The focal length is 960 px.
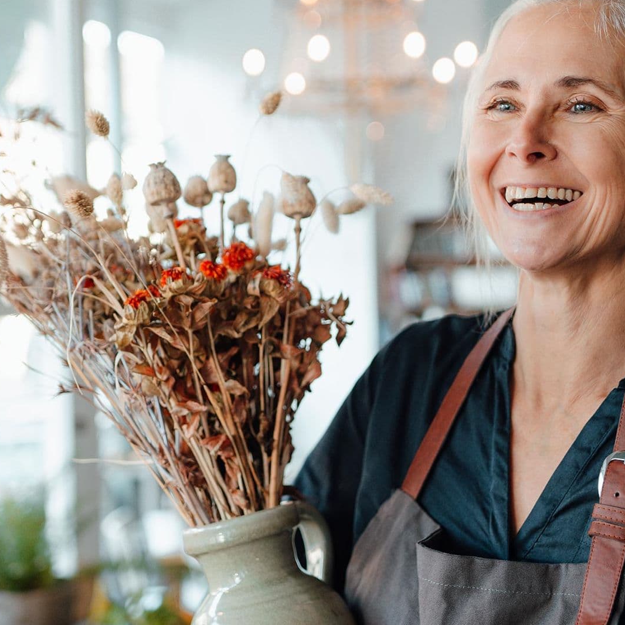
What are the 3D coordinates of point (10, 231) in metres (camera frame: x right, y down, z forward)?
(-0.34, -0.09, 1.10)

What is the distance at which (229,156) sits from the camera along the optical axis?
1015 millimetres

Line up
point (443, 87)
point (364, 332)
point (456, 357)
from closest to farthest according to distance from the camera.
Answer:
point (456, 357), point (443, 87), point (364, 332)

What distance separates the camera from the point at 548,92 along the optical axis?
107 cm

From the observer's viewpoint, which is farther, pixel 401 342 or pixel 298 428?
pixel 298 428

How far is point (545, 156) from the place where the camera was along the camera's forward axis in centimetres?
107

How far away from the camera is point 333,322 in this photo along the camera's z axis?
3.34ft

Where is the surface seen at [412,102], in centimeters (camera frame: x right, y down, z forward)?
(39, -82, 373)

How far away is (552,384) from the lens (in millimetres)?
1165

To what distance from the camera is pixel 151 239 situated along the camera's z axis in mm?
1046

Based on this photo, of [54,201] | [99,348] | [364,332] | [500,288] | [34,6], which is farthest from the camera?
[364,332]

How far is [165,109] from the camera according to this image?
621 cm

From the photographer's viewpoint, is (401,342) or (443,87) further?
(443,87)

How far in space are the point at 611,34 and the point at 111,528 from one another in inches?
156

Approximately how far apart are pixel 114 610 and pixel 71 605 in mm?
296

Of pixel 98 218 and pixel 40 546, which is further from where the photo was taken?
pixel 40 546

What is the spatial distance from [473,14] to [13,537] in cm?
442

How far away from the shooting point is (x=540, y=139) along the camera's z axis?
3.51 ft

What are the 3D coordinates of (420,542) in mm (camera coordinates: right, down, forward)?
(123, 262, 1086)

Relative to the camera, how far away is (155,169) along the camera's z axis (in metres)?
0.95

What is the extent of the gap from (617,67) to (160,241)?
55 centimetres

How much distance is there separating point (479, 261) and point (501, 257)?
0.13 meters

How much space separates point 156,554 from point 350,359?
5.86ft
